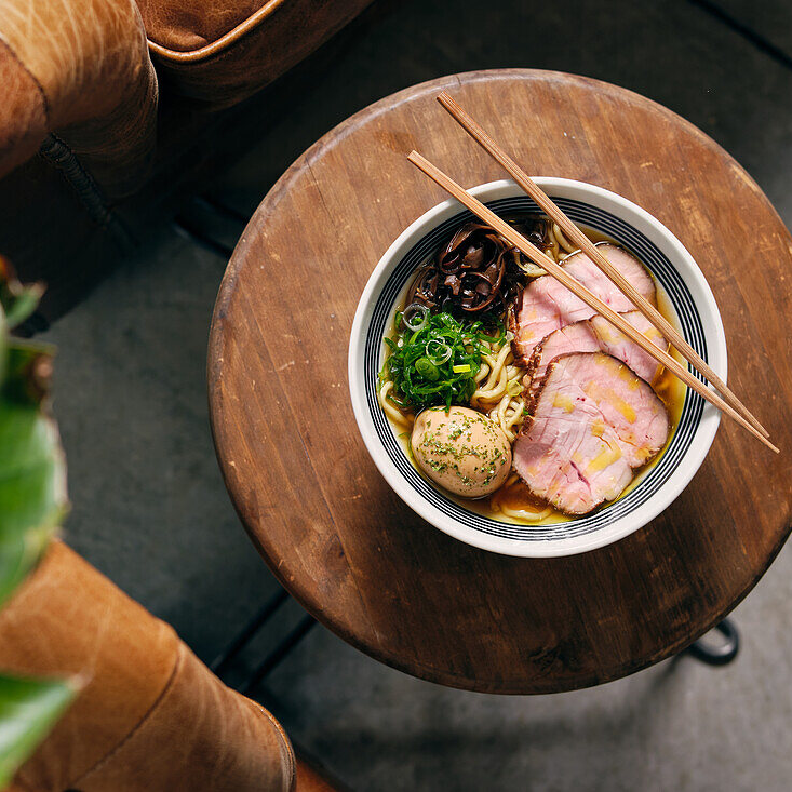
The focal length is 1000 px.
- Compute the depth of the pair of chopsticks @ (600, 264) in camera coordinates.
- 49.6 cm
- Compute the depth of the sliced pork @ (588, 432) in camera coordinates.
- 51.3 cm
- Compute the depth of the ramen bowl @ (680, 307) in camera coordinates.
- 49.5 cm
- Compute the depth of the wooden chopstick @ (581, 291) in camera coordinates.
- 50.6 cm
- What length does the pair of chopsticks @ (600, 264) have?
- 24.1 cm
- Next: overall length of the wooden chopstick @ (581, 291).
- 23.5 cm
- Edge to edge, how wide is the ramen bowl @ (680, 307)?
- 18.4 cm
